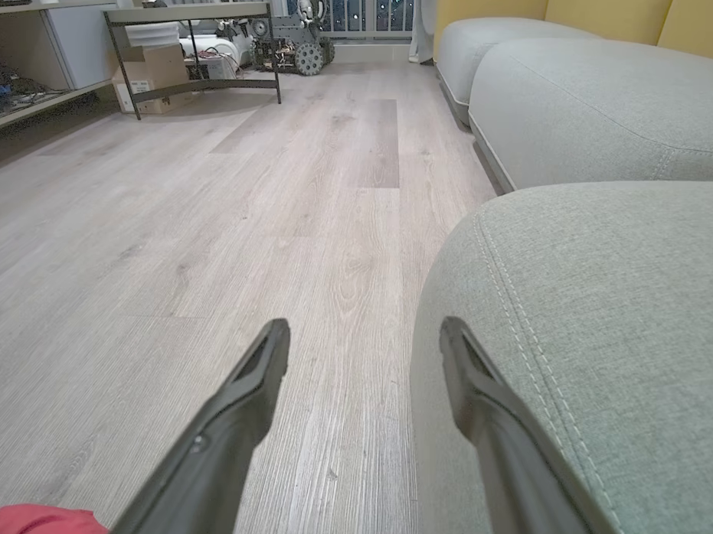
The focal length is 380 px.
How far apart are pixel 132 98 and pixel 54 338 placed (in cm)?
149.7

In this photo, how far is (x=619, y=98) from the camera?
23.31 inches

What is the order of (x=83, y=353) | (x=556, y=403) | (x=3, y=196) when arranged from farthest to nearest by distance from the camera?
(x=3, y=196)
(x=83, y=353)
(x=556, y=403)

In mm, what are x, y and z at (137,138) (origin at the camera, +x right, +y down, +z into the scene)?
(-919, -542, 1605)

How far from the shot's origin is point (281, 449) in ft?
1.636

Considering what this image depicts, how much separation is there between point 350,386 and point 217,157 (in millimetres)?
1113

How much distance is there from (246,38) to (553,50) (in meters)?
2.514

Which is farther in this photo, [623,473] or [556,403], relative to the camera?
[556,403]

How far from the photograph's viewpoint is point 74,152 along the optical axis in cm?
149.8

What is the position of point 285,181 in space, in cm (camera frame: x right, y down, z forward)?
(-22.0, -26.3, 118.7)

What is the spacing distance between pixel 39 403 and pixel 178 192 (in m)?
0.729

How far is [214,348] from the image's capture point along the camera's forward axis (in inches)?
25.46

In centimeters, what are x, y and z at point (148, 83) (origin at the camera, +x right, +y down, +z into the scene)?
(-98.4, -86.7, 180.0)

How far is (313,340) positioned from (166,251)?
0.472m

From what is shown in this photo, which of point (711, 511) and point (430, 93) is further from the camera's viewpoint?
point (430, 93)

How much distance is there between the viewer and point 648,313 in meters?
0.188

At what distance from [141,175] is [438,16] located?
198.3 cm

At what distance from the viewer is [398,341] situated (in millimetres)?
641

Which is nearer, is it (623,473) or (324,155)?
(623,473)

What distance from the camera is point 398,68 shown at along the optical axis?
2.744 m

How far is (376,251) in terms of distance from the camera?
0.859m

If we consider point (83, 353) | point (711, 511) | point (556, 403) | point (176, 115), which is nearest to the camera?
point (711, 511)

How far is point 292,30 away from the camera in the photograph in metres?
2.559
